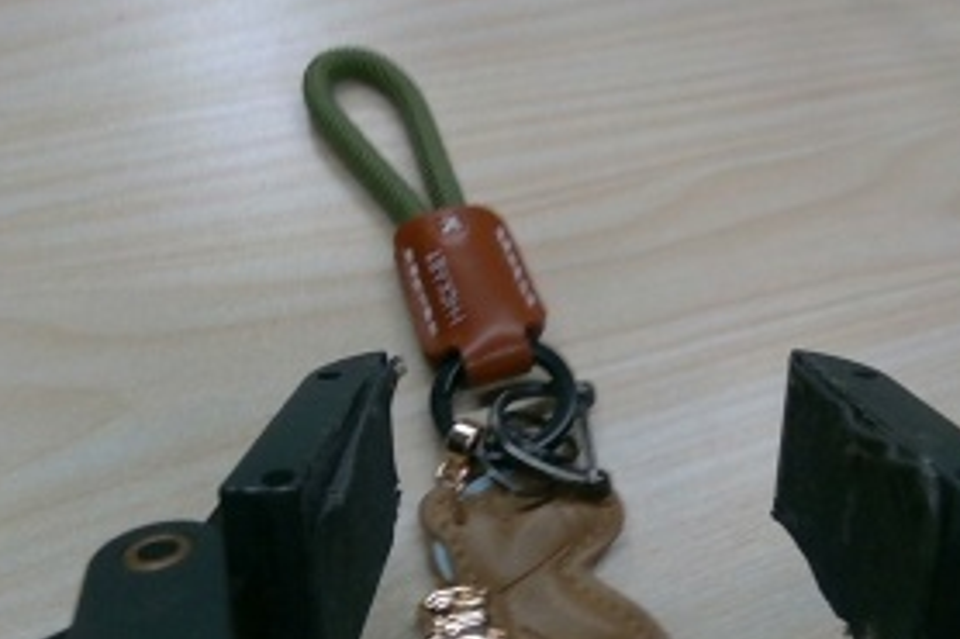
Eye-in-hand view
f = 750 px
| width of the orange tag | 0.024 meters |
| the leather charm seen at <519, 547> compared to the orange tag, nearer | the leather charm |
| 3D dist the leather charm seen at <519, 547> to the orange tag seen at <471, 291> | 0.050 meters |
